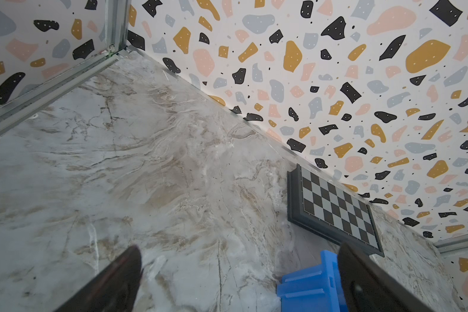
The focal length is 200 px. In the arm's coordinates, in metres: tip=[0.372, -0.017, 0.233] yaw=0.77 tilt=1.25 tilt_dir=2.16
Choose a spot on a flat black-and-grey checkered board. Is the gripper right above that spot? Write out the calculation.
Flat black-and-grey checkered board: at (337, 209)
Where the gripper would land: (145, 307)
Gap right in the image ≈ 0.364 m
Gap up in the image ≈ 0.176 m
Image right, in the arm's axes = (cos(yaw), sin(yaw)) = (cos(0.77), sin(0.77)) = (0.718, 0.696)
Image up, in the arm's axes = (-sin(yaw), cos(yaw)) = (-0.696, 0.718)
Move = gap right × image right + gap up × image up = 0.364 × (0.718, 0.696) + 0.176 × (-0.696, 0.718) = (0.139, 0.380) m
Goal = tip + move = (0.372, -0.017) + (0.139, 0.380) = (0.511, 0.363) m
Distance to move = √(0.139² + 0.380²) = 0.405 m
Lined up (within 0.02 m)? 0.405 ≥ 0.02, so no
